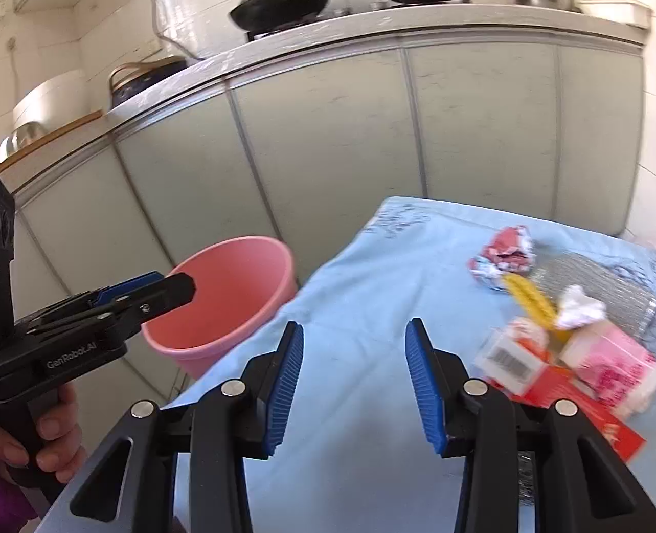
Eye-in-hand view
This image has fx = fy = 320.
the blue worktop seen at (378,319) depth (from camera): 29.5 cm
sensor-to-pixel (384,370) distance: 25.1 cm
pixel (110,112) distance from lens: 61.1 cm
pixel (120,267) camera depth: 69.4 cm
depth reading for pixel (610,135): 56.6 cm
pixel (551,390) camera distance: 12.6 cm
